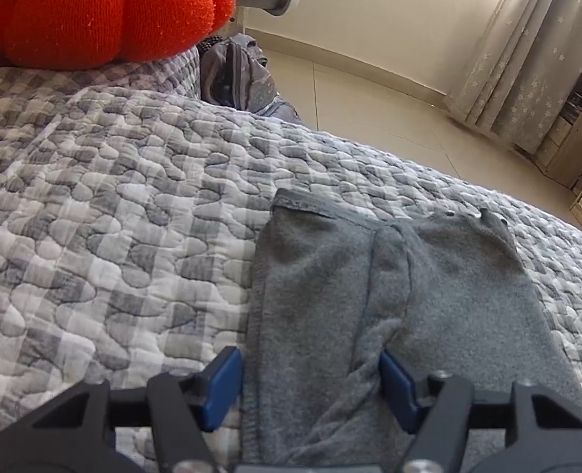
Verify: the surface at (575, 219) has smaller depth from the camera than the surface at (186, 270). Nope
I'd like the distance from the camera to the surface at (544, 185). (in m) 1.899m
How far does the camera sit from the grey garment at (397, 303), in m? 0.181m
Of the surface at (311, 65) and the surface at (567, 326), which has the smaller depth? The surface at (567, 326)
The surface at (405, 273) or the surface at (200, 31): which one is farther away from the camera? The surface at (200, 31)
